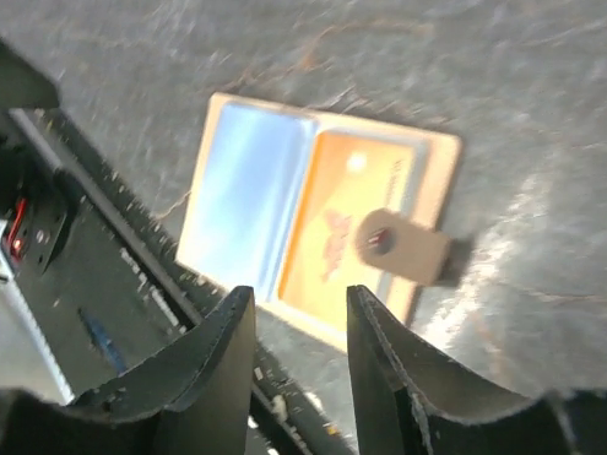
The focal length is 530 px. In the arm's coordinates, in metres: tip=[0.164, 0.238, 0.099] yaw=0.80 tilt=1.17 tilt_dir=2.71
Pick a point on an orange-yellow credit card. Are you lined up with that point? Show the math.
Orange-yellow credit card: pixel (356, 183)
Spot straight below the gripper: (439, 303)
Gap right in the picture ≈ -0.033 m
Gap up in the picture ≈ 0.054 m
Picture right, in the arm's axes = (cos(yaw), sin(yaw)) = (cos(0.80), sin(0.80)) = (0.697, 0.717)
Picture up, in the arm's axes = (-sin(yaw), cos(yaw)) = (-0.717, 0.697)
Move = gap right × picture right + gap up × picture up = -0.033 × (0.697, 0.717) + 0.054 × (-0.717, 0.697) = (-0.062, 0.014) m
Target = tip + move = (0.164, 0.238) + (-0.062, 0.014) = (0.102, 0.252) m
Distance to move = √((-0.062)² + 0.014²) = 0.064 m
Lined up (within 0.02 m)? 0.064 ≥ 0.02, so no
